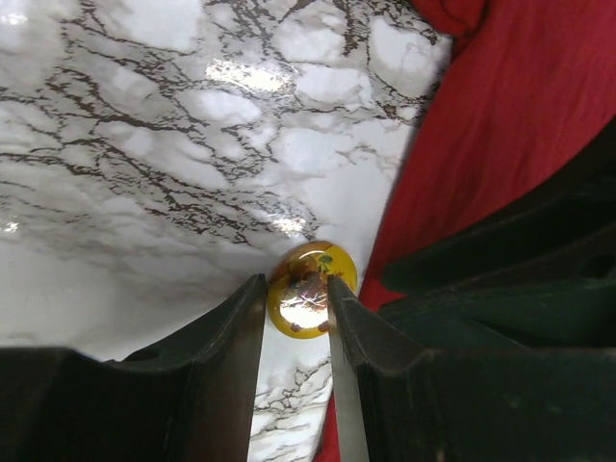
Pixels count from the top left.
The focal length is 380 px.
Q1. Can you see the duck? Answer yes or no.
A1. no

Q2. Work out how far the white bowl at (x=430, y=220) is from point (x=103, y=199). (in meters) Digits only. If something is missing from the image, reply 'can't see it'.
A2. can't see it

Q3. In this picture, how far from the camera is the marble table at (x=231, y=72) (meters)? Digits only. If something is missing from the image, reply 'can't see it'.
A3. 0.118

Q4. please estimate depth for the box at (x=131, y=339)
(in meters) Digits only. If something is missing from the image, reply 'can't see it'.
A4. can't see it

